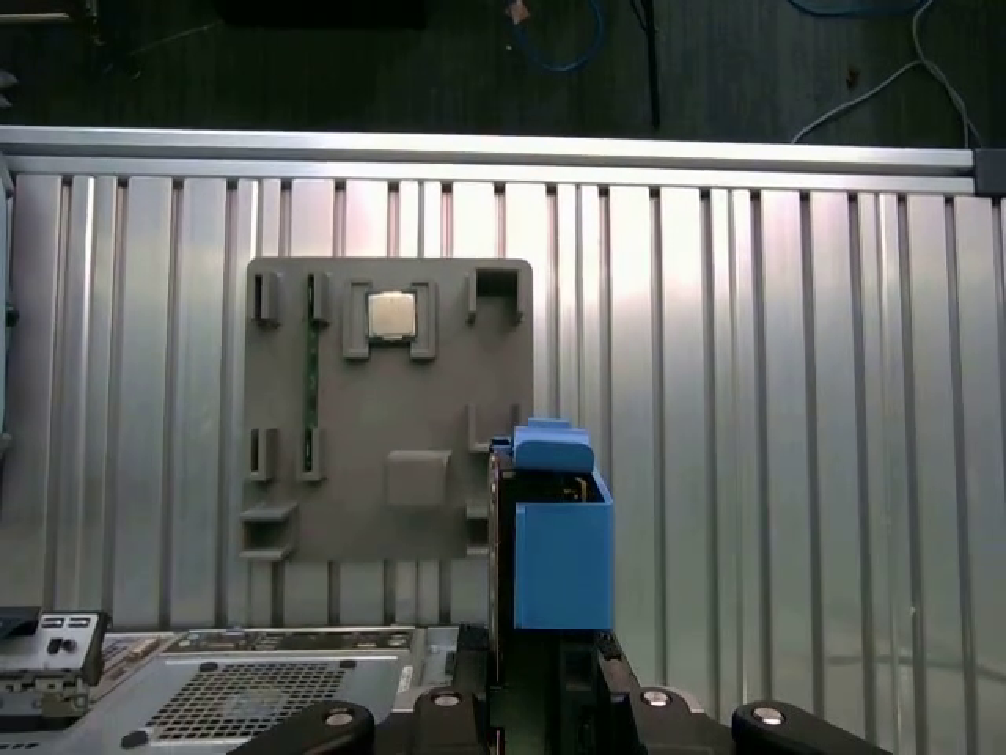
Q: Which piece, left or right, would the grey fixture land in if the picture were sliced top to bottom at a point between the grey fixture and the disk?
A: Left
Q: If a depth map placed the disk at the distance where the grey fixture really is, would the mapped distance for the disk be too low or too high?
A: Too high
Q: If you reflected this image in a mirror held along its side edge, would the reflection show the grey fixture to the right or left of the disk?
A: Right
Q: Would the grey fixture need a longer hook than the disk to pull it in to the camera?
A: Yes
